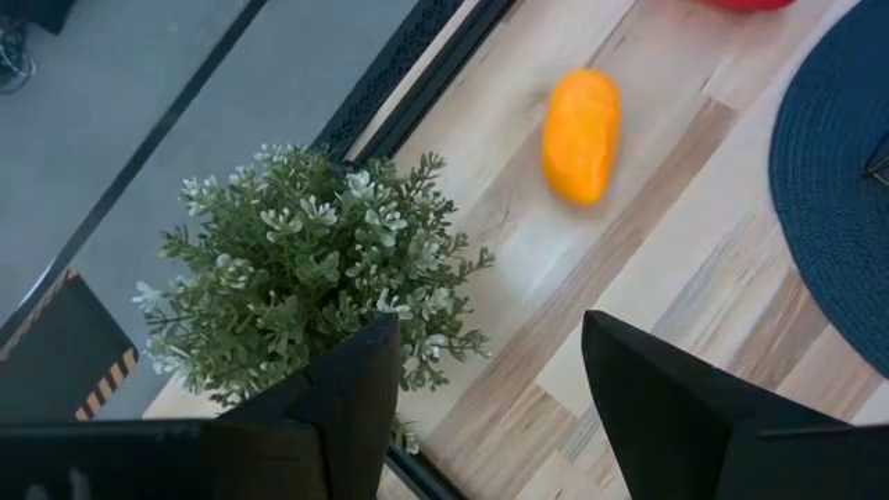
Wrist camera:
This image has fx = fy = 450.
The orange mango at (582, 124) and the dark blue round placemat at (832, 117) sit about 19.0cm from each other.
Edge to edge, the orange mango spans 5.7cm.
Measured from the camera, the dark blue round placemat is 33.7cm away.
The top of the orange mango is 4.9cm above the table.
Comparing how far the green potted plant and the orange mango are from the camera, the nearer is the green potted plant.
